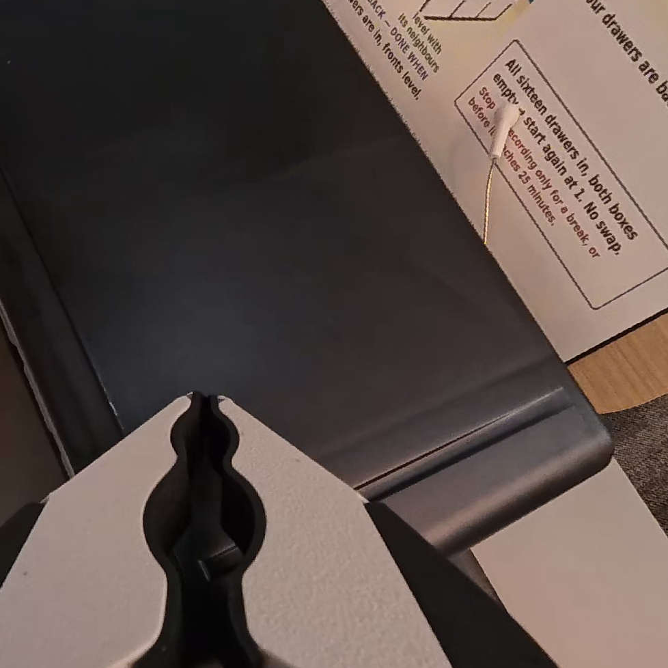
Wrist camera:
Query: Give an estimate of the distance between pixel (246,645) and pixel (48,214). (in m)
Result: 0.146
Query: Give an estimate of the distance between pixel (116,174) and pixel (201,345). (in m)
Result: 0.065
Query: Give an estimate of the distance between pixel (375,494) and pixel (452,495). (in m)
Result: 0.024
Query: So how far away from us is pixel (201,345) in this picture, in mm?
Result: 161
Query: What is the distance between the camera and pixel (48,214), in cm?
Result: 16.3
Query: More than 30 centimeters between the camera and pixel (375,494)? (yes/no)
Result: No.
